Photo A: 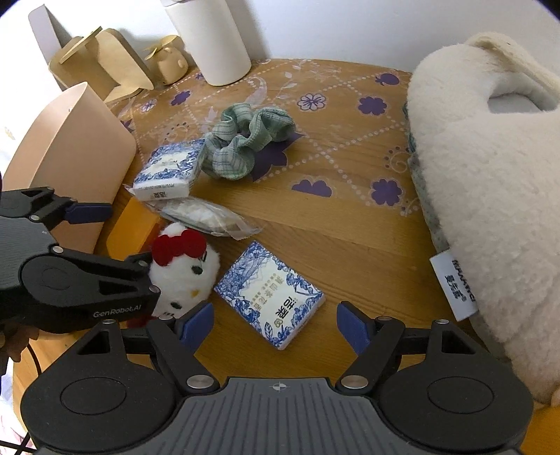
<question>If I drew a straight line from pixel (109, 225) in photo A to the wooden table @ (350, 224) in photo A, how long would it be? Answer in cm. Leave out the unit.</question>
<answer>25.0</answer>
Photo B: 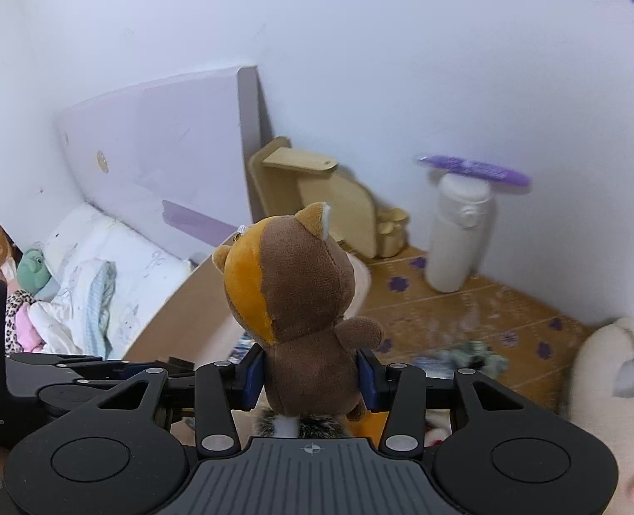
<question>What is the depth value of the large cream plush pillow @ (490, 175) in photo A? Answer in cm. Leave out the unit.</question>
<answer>8.4</answer>
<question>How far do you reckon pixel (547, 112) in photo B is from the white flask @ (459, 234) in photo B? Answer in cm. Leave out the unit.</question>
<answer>17.9</answer>
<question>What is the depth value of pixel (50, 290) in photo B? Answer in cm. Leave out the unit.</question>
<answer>110.4</answer>
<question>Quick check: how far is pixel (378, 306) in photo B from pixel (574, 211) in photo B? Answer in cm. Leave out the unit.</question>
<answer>29.7</answer>
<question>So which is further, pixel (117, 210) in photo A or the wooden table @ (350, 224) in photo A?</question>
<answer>pixel (117, 210) in photo A</answer>
